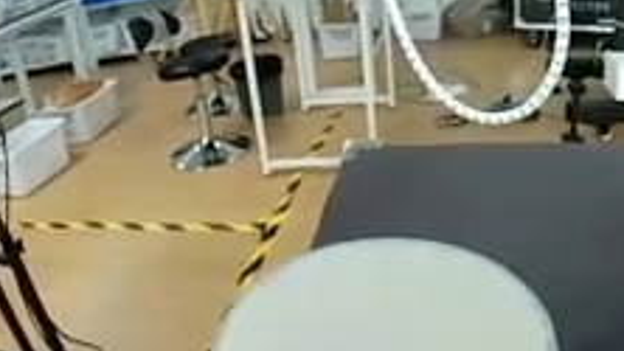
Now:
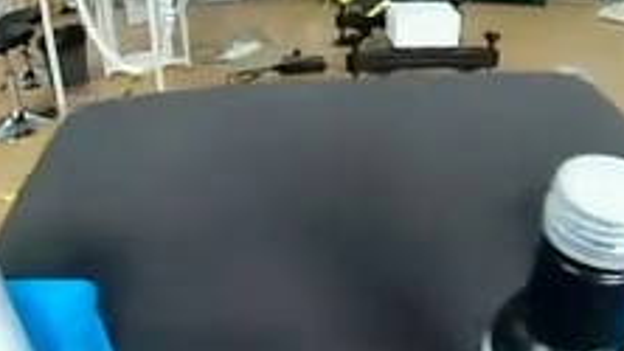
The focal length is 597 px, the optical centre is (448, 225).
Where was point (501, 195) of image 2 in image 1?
out of view
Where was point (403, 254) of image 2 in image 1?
out of view
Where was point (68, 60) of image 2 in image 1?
[266, 89]
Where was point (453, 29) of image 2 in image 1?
out of view
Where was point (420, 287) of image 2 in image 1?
out of view
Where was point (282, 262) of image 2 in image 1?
out of view
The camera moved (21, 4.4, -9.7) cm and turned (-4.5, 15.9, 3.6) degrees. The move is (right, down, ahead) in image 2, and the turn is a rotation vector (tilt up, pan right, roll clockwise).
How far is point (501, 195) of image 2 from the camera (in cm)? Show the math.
Same point in image 1: out of view, so can't triangulate
Estimated depth ≈ 53.5 cm
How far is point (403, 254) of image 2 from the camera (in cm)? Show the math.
Same point in image 1: out of view, so can't triangulate
Estimated depth ≈ 45.6 cm
